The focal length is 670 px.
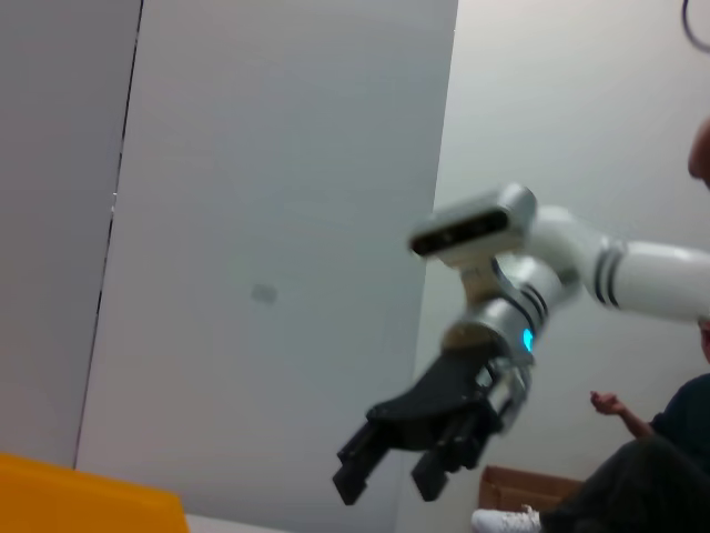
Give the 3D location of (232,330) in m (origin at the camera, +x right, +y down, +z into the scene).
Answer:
(-0.147, 0.077, 0.866)

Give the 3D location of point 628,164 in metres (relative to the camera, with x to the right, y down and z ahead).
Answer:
(1.037, -0.389, 2.520)

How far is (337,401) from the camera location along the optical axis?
869 mm

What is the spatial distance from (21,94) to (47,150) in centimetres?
6.9

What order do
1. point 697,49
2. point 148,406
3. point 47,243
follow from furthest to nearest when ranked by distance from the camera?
1. point 697,49
2. point 148,406
3. point 47,243

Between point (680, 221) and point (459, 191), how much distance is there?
2.673ft

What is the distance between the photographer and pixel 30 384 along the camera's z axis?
2.399 feet

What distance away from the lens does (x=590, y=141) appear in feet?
8.272

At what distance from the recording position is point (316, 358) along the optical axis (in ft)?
2.853

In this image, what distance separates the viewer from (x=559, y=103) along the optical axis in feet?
8.275

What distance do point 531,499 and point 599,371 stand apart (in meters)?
0.626

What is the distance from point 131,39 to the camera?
0.858 m

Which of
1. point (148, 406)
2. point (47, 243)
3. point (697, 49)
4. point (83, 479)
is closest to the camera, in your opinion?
point (83, 479)

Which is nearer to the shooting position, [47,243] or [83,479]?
[83,479]

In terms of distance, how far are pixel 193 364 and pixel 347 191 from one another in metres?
0.297

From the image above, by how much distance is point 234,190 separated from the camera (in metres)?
0.871

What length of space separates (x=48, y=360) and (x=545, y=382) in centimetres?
240.8

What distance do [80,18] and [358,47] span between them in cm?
33.7

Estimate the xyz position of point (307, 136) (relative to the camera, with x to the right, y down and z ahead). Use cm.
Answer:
(-5.1, -17.4, 87.7)

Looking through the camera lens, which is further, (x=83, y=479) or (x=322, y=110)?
(x=322, y=110)

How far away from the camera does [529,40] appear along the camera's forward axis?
99.35 inches

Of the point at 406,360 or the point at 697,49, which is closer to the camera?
the point at 406,360

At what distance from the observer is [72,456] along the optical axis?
0.846 meters
